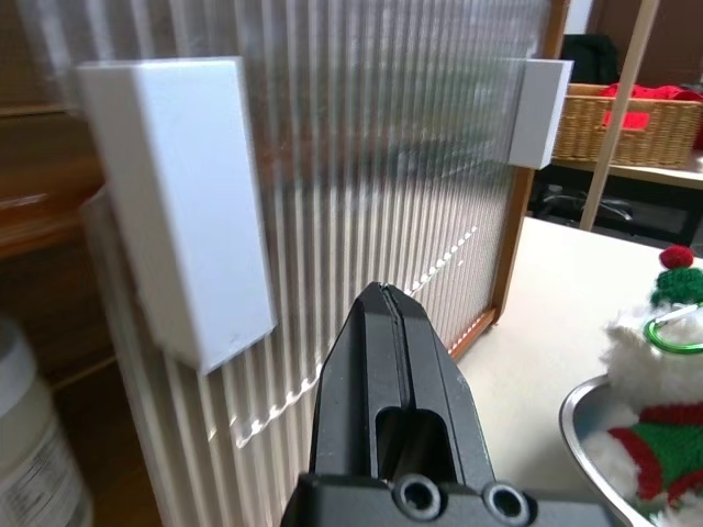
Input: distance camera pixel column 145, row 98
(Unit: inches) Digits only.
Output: 2.6
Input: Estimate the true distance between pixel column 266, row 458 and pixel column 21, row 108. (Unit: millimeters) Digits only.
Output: 119
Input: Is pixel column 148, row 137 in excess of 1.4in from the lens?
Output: yes
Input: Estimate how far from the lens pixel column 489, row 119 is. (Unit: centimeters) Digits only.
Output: 21.9
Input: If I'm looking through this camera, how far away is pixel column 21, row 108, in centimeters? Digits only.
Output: 9.2
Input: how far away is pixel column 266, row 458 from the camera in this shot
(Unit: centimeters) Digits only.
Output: 14.3
